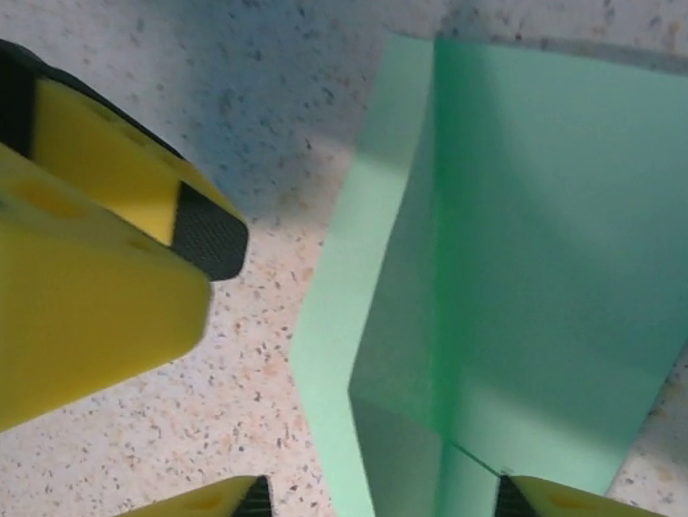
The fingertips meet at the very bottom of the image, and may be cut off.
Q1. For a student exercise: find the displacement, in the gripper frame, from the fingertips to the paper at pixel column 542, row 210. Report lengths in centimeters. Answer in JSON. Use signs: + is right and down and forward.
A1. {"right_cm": 3.8, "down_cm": -3.9, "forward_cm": 5.2}

